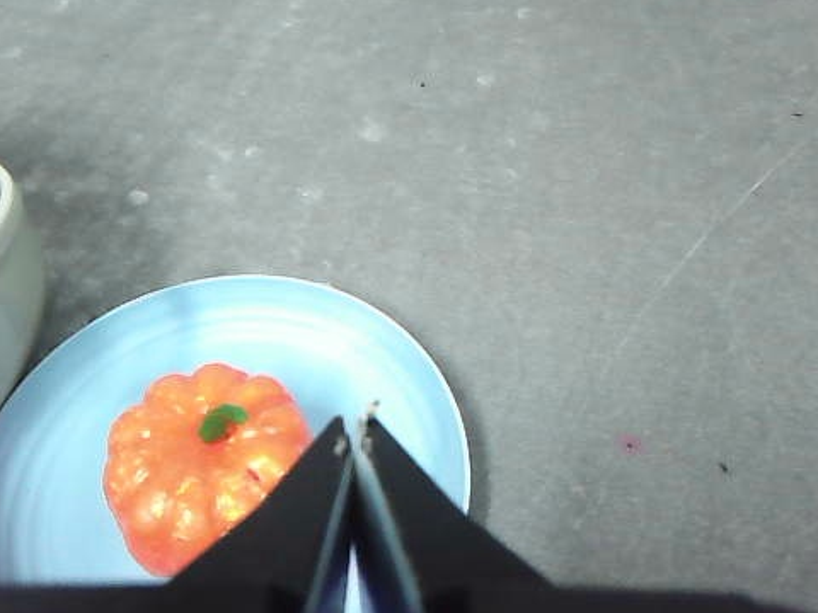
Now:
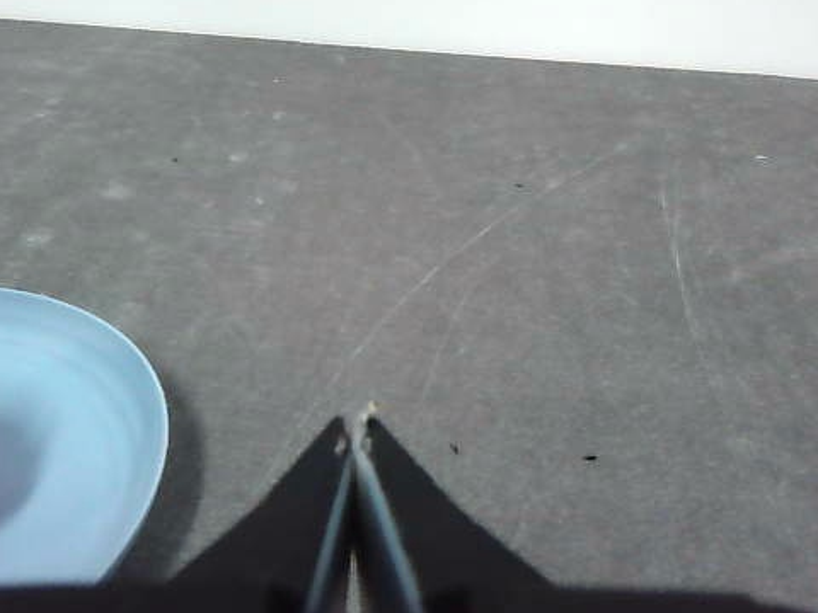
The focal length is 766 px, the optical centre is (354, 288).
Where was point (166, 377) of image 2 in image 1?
[445, 366]
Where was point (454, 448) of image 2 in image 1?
[723, 467]
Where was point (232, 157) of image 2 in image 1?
[479, 79]
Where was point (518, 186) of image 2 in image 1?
[797, 116]
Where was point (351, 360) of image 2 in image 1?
[617, 353]
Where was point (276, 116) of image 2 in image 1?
[522, 15]
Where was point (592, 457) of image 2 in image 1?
out of view
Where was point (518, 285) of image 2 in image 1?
[795, 263]
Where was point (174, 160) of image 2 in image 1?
[422, 86]
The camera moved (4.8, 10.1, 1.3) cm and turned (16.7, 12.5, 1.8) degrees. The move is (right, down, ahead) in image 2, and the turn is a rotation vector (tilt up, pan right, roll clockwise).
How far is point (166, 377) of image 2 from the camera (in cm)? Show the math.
Same point in image 1: (445, 366)
Lens distortion: small
Corrected for the turn = (445, 366) rotated by (-16.7, -12.5, -1.8) degrees = (283, 605)
Parallax in y = 605 - 377 = 228 px
Pixels from centre = 605 - 288 = 317 px
Depth = (focal length · move down - pixels from centre · move ahead) / parallax = (766 · 10.1 - 317 · 1.3) / 228 = (7736.6 - 412.1) / 228 = 7324.5 / 228 = 32.1 cm
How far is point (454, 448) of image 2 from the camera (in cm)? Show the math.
Same point in image 1: (723, 467)
Lens distortion: small
Corrected for the turn = (723, 467) rotated by (-16.7, -12.5, -1.8) degrees = (571, 691)
Parallax in y = 691 - 448 = 243 px
Pixels from centre = 691 - 288 = 403 px
Depth = (focal length · move down - pixels from centre · move ahead) / parallax = (766 · 10.1 - 403 · 1.3) / 243 = (7736.6 - 523.9) / 243 = 7212.7 / 243 = 29.7 cm
